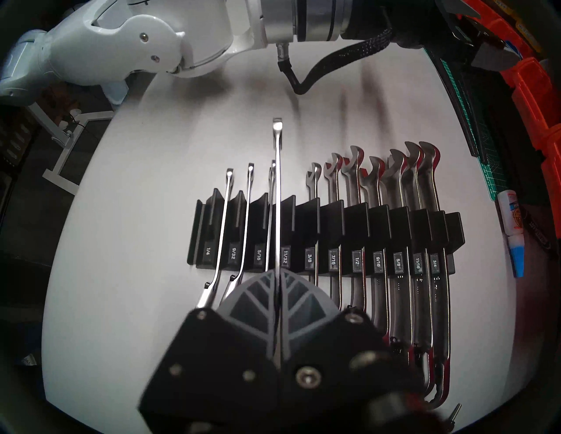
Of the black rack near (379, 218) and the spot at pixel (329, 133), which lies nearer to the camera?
It's the black rack near (379, 218).
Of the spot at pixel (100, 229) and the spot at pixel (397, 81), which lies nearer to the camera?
It's the spot at pixel (100, 229).
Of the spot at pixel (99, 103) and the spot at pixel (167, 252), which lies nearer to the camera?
It's the spot at pixel (167, 252).
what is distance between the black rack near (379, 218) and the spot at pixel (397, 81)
It's about 23.9 centimetres.
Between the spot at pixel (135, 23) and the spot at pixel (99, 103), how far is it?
165.7 centimetres
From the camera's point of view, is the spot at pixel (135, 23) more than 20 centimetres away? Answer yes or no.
no
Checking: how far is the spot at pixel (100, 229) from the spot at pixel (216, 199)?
I get 11.7 centimetres.
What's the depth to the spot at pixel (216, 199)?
14.9 centimetres or so.
